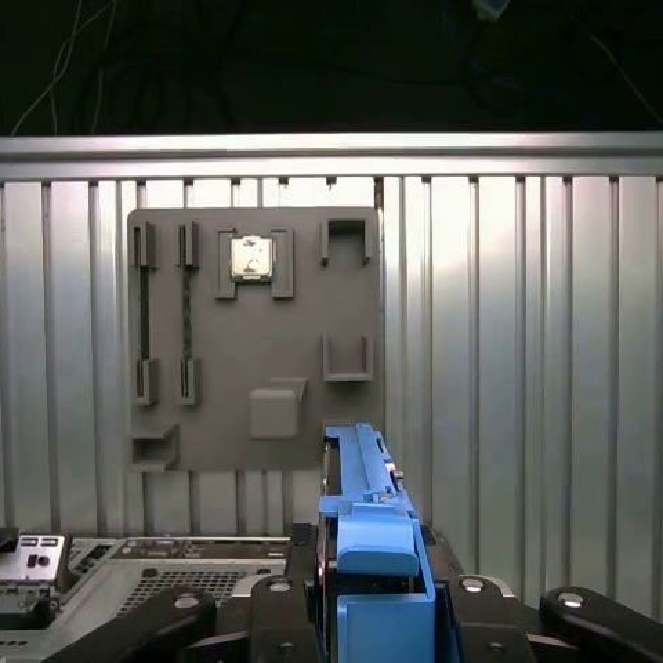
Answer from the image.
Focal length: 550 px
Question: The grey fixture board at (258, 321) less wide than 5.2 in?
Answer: No.

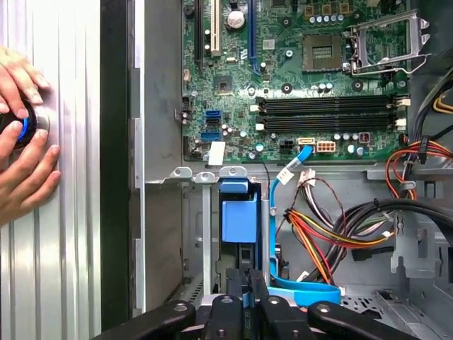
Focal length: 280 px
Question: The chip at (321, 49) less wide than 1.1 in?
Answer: No.

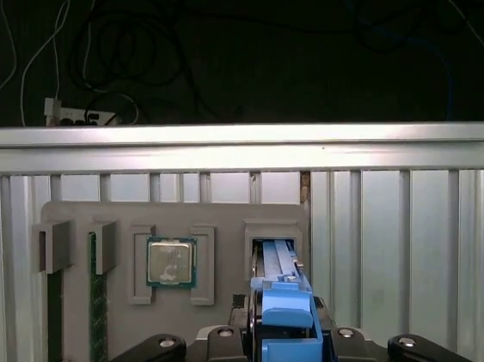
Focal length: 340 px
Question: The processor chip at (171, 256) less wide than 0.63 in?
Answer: No.

